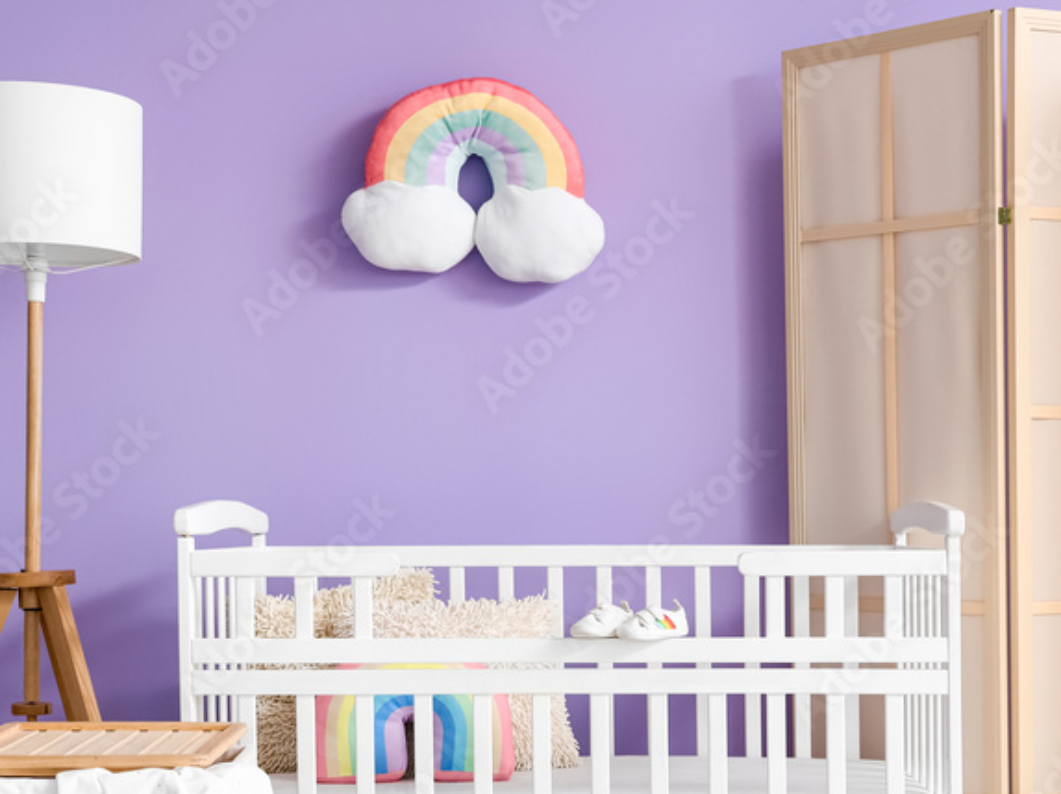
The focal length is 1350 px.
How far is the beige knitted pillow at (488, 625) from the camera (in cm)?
228.1
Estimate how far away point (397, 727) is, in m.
2.113
